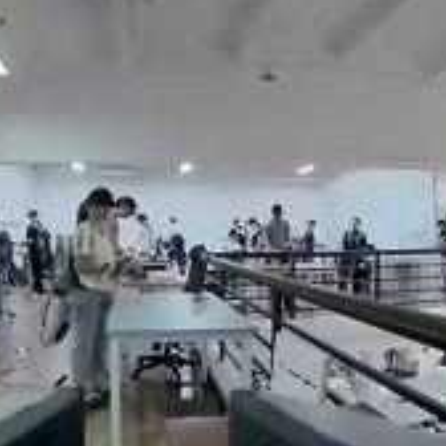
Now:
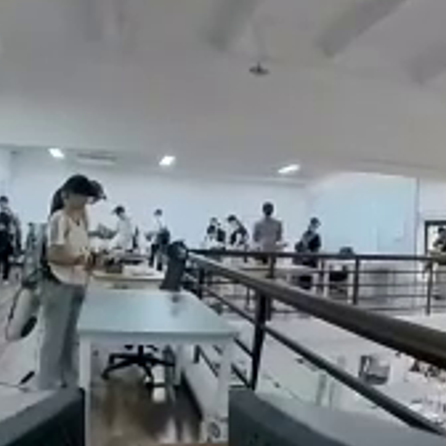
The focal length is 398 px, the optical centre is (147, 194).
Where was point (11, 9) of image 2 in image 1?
[29, 33]
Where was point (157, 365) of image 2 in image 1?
[184, 364]
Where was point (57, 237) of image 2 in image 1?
[82, 247]
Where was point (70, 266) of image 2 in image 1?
[96, 274]
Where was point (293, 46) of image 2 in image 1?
[301, 50]
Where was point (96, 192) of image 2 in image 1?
[126, 204]
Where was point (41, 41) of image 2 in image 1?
[57, 60]
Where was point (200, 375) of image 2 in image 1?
[225, 372]
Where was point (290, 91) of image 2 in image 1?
[301, 94]
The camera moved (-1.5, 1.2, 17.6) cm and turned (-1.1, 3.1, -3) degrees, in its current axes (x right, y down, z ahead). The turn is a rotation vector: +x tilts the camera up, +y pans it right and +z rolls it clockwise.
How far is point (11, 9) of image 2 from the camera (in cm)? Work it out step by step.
In image 1: (29, 33)
Lens distortion: too large to triangulate
Estimated depth ≈ 403.7 cm
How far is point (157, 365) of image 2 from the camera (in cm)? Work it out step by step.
In image 1: (184, 364)
Lens distortion: too large to triangulate
Estimated depth ≈ 327.8 cm
